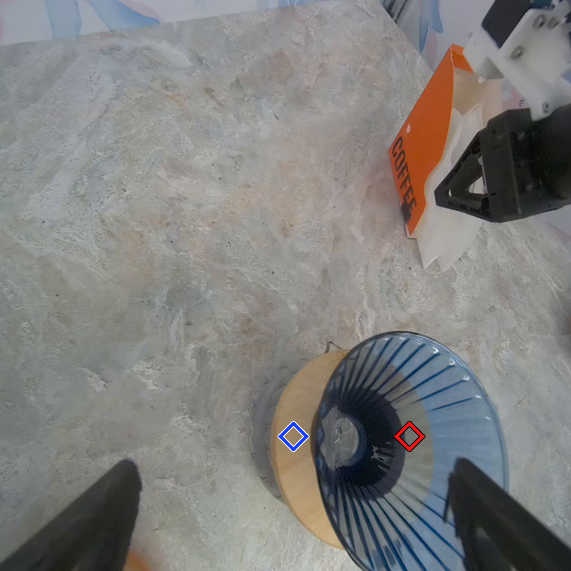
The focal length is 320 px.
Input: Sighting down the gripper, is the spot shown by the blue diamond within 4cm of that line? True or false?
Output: False.
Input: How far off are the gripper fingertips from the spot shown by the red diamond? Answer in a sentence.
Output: The gap from the gripper tips to the spot shown by the red diamond is around 11.9cm.
